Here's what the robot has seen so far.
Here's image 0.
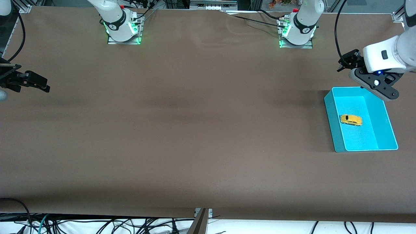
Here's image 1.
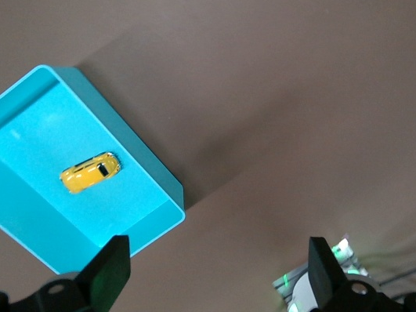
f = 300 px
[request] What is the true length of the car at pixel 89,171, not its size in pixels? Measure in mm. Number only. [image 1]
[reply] 107
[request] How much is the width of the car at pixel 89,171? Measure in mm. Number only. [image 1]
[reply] 45
